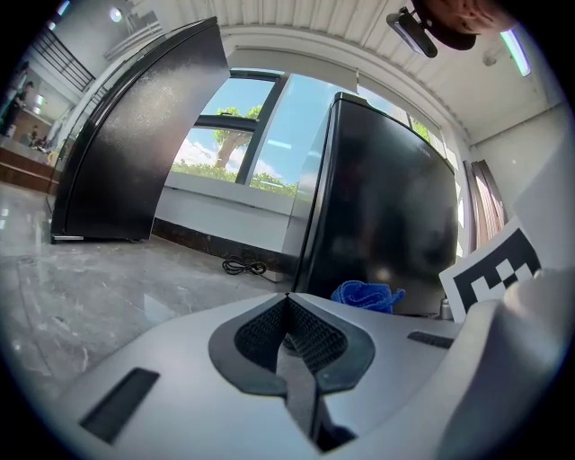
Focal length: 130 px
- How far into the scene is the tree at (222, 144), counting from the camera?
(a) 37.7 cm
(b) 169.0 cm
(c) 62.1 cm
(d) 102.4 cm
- (d) 102.4 cm
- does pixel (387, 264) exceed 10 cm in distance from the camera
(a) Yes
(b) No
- (a) Yes
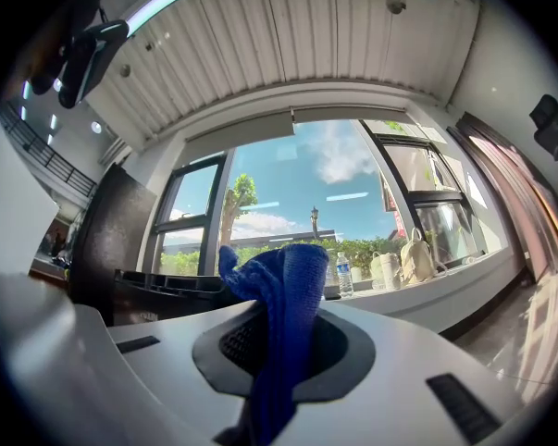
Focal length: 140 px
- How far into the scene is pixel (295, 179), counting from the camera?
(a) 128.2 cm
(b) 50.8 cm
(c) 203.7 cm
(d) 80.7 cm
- (a) 128.2 cm
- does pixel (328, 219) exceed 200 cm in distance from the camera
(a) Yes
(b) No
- (b) No
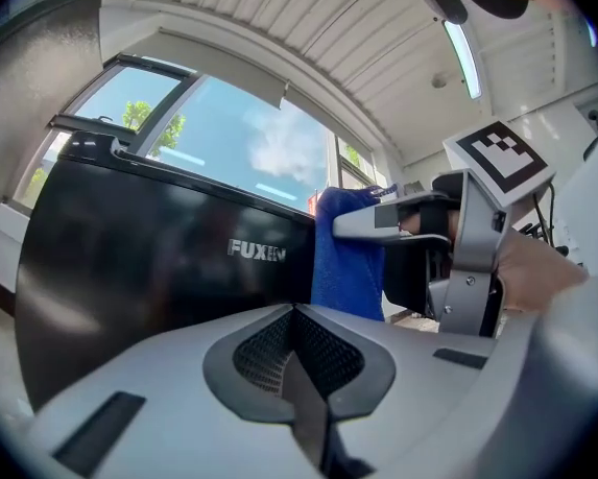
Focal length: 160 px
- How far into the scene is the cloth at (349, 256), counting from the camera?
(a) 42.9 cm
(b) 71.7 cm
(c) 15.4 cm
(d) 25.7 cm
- (c) 15.4 cm
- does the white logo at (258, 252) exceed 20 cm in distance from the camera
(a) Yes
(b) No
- (b) No
